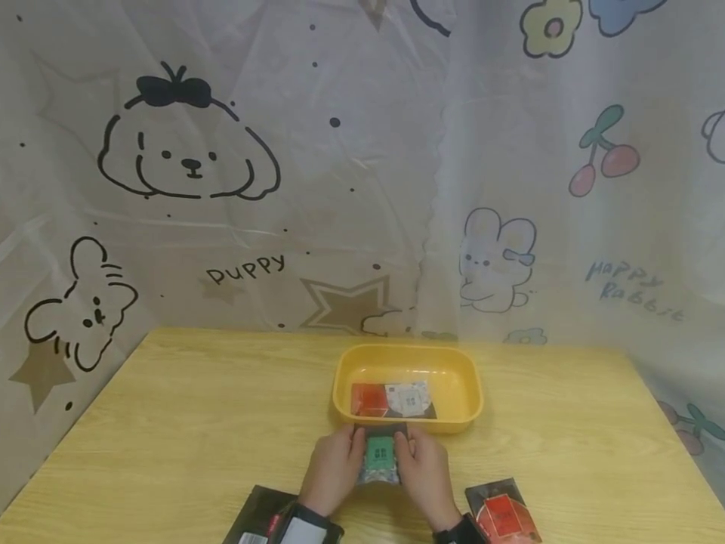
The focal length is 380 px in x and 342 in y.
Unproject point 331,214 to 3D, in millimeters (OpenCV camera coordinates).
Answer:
(-47, -99, 593)

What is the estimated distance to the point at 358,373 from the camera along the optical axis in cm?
67.6

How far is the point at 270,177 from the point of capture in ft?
1.816

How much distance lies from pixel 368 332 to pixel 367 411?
0.195m

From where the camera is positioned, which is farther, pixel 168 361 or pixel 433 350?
pixel 168 361

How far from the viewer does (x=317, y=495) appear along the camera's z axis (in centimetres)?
42.9

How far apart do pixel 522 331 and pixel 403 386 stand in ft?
0.926

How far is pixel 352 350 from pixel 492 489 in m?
0.319

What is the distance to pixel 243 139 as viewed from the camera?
51.3 cm

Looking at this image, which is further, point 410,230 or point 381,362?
point 381,362

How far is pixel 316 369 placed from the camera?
0.743 meters

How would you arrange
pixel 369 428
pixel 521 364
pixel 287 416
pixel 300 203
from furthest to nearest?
1. pixel 521 364
2. pixel 287 416
3. pixel 300 203
4. pixel 369 428

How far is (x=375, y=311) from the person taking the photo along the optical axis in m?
0.740

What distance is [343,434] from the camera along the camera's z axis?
19.51 inches

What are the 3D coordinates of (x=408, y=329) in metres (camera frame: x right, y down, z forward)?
(0.095, 0.131, 0.769)

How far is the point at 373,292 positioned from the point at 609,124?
46.2cm

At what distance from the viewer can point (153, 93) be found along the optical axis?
476 millimetres

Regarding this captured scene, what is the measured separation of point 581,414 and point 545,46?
637 millimetres

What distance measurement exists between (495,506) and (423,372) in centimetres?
24.8

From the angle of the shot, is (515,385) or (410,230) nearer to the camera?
(410,230)

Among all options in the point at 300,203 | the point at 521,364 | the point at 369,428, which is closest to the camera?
the point at 369,428

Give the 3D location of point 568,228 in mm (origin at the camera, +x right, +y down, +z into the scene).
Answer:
(330, -77, 573)

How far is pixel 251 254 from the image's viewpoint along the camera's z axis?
66.5 cm
